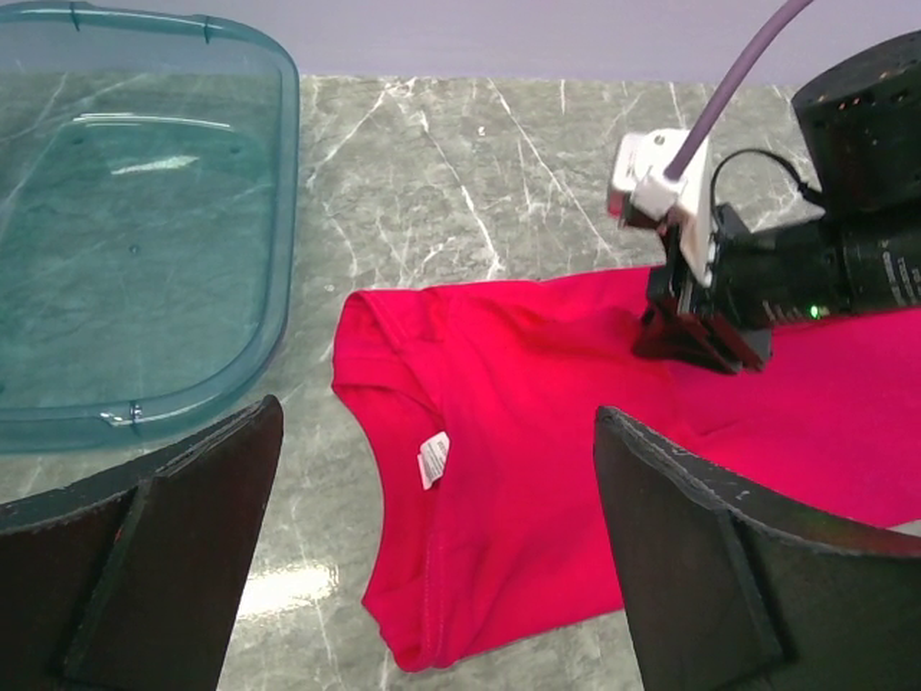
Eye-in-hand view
Q1. Should the TCP slide left or right to align with the red fabric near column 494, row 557?
A1. Right.

Q2. Fingertips: closer than 0.4 m to the small white tag? True or false?
A2. True.

Q3. how far do the fingers have to go forward to get to the red fabric
(Unit: metres)
A3. 0.041 m.

